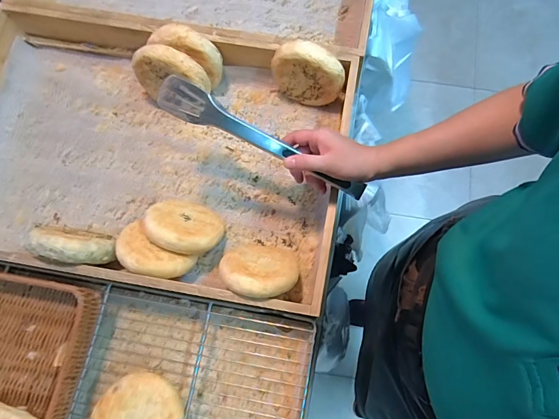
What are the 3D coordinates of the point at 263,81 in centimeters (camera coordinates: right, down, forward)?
(-2.6, -22.9, 66.7)

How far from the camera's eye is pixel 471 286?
299 mm

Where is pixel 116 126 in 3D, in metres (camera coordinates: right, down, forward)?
(-0.283, -0.145, 0.678)

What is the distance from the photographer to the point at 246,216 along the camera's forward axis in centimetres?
61.0

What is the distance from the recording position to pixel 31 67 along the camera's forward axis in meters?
0.723

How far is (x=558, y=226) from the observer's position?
20.5cm

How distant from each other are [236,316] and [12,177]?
45.8 centimetres

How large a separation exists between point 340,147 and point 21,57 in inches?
25.23

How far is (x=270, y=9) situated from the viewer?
0.729 meters

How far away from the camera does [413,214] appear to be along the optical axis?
140.3 centimetres

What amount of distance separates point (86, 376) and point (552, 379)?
21.86 inches

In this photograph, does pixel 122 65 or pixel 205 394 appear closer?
pixel 205 394

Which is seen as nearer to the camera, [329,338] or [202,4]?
[329,338]

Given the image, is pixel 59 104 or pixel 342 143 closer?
pixel 342 143

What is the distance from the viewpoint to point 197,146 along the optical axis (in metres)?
0.646

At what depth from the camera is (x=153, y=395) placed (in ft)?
1.593

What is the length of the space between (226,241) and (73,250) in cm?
20.4

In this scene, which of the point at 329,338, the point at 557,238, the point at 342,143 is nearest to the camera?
the point at 557,238

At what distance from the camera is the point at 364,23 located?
59.3cm

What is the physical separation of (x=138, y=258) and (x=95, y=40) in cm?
43.8

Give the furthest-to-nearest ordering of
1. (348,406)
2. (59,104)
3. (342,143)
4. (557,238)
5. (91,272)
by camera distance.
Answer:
(348,406)
(59,104)
(91,272)
(342,143)
(557,238)

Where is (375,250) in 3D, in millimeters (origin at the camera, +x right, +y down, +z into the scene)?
(376, 159, 1422)

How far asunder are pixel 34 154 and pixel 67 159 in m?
0.059
